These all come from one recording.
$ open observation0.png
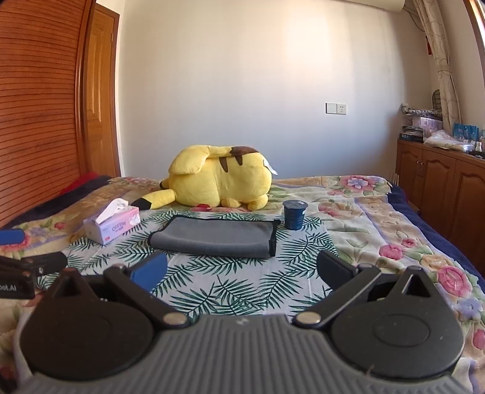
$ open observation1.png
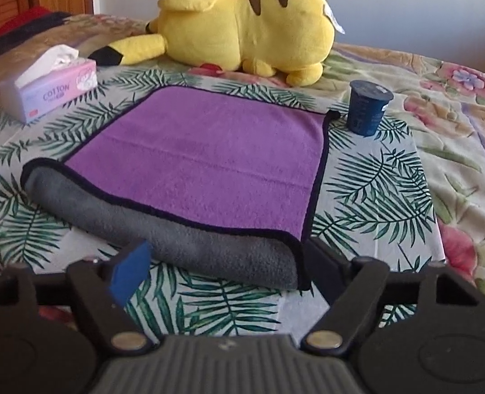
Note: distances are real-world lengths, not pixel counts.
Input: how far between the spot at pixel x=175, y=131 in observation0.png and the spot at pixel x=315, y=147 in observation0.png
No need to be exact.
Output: Around 1.2 m
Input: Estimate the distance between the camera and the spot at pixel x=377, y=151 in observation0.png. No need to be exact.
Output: Around 1.6 m
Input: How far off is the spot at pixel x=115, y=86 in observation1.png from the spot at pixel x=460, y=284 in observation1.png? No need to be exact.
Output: Around 0.6 m
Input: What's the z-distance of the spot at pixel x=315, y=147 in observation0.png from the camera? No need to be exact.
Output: Around 1.7 m
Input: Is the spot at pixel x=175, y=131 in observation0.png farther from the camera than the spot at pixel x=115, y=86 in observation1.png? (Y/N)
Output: Y
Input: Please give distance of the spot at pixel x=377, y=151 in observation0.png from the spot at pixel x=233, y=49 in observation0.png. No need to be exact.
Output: Around 1.4 m
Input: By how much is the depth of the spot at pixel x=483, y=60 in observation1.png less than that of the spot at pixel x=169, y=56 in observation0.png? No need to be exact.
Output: 0.3 m
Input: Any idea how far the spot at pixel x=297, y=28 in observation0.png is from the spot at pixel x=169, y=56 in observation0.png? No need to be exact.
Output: Around 1.1 m
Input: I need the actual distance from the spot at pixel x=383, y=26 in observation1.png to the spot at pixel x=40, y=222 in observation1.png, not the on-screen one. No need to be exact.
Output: Around 1.6 m
